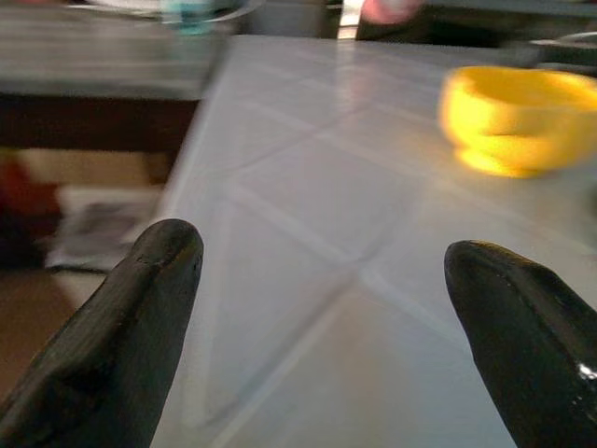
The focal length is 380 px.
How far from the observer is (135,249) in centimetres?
8.0

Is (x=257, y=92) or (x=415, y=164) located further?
(x=257, y=92)

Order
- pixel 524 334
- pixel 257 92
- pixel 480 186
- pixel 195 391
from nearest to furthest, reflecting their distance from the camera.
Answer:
pixel 524 334 → pixel 195 391 → pixel 480 186 → pixel 257 92

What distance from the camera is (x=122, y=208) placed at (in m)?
0.930

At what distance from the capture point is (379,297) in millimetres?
162

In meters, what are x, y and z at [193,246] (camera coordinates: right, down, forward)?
(-0.026, 0.005, 0.090)

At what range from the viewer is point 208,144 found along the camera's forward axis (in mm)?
281

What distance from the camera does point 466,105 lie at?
236 mm

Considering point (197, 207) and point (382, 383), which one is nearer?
point (382, 383)

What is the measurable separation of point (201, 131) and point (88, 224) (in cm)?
72.1

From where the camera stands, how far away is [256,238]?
19.0 cm

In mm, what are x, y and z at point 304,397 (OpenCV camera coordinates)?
(1, 56, 123)

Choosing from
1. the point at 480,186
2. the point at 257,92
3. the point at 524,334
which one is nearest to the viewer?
the point at 524,334

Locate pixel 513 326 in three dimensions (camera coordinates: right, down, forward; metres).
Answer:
(0.041, 0.020, 0.073)

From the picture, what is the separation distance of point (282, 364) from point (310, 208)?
102mm

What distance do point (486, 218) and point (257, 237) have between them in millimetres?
133

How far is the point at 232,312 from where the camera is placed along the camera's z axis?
150 millimetres

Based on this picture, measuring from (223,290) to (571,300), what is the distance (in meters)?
0.123

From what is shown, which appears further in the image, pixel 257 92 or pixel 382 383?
pixel 257 92

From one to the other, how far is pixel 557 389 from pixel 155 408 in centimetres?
7.1

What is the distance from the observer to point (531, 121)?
21.6cm

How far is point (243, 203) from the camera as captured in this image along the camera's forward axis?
0.215 meters

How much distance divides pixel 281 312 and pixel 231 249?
4.5 centimetres
